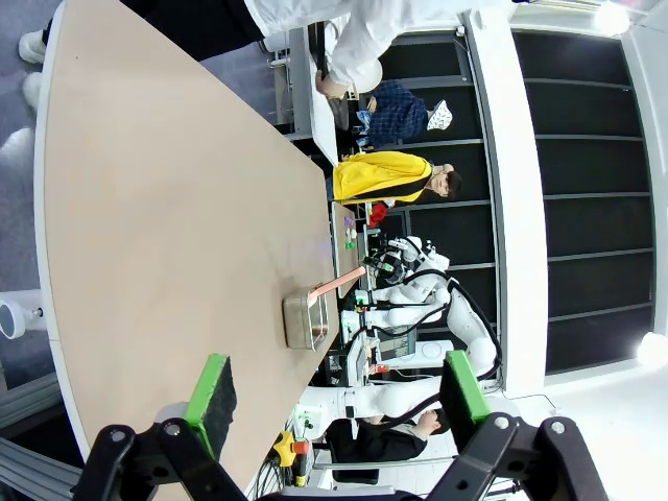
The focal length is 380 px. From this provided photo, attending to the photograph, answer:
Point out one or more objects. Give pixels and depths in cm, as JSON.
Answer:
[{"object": "pan", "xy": [305, 319], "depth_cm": 71.7}]

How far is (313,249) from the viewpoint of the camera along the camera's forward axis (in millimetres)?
1072

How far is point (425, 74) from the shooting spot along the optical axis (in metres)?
4.676

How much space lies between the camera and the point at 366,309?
2.510 meters

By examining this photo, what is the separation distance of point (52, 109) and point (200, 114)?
254 millimetres

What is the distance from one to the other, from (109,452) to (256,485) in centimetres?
90.3

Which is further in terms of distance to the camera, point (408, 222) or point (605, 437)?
point (408, 222)

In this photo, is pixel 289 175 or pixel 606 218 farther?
pixel 606 218

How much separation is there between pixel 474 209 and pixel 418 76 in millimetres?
1962

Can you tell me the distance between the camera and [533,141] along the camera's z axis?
4143 millimetres

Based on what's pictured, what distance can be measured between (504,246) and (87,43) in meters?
4.709

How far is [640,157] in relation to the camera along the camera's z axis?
3.761 m

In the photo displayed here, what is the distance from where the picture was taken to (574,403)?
11.883 feet

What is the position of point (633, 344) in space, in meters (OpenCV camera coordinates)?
(4.134, 1.219, 3.948)

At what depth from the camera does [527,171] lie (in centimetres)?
418.9

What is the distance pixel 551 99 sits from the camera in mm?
4046

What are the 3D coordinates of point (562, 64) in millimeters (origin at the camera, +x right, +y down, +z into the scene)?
(3069, -2569, 3954)

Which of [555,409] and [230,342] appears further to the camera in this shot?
[555,409]
